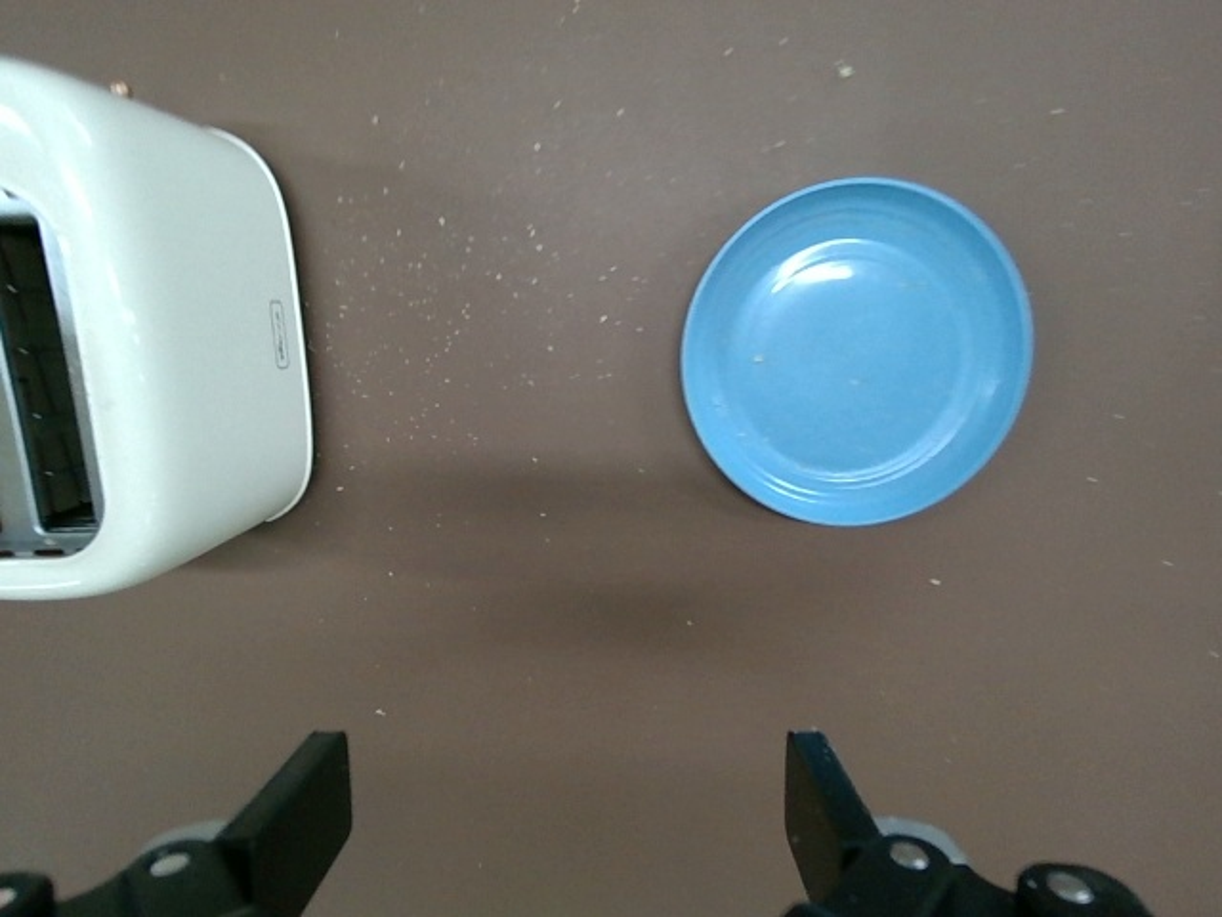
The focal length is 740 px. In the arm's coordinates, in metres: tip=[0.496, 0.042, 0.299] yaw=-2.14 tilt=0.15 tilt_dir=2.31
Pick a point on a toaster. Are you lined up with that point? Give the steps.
Toaster: pixel (155, 344)
Spot straight below the gripper: (618, 452)
Offset right in the image ≈ -0.187 m
Offset up in the image ≈ 0.082 m
Image right, in the arm's axes = (cos(yaw), sin(yaw)) = (cos(-2.14), sin(-2.14)) = (-0.539, -0.842)
Image up, in the arm's axes = (-sin(yaw), cos(yaw)) = (0.842, -0.539)
Move = offset right * image right + offset up * image up = -0.187 * (-0.539, -0.842) + 0.082 * (0.842, -0.539) = (0.170, 0.113) m
Target = tip + move = (0.496, 0.042) + (0.170, 0.113) = (0.666, 0.155) m
Distance to move = sqrt(0.170^2 + 0.113^2) = 0.204 m
Lined up (within 0.02 m)? 0.204 >= 0.02, so no
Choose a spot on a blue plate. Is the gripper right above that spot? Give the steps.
Blue plate: pixel (860, 348)
Spot straight below the gripper: (618, 452)
Offset right in the image ≈ 0.145 m
Offset up in the image ≈ 0.062 m
Image right, in the arm's axes = (cos(yaw), sin(yaw)) = (cos(-2.14), sin(-2.14)) = (-0.539, -0.842)
Image up, in the arm's axes = (-sin(yaw), cos(yaw)) = (0.842, -0.539)
Move = offset right * image right + offset up * image up = 0.145 * (-0.539, -0.842) + 0.062 * (0.842, -0.539) = (-0.026, -0.156) m
Target = tip + move = (0.496, 0.042) + (-0.026, -0.156) = (0.470, -0.114) m
Distance to move = sqrt((-0.026)^2 + (-0.156)^2) = 0.158 m
Lined up (within 0.02 m)? 0.158 >= 0.02, so no
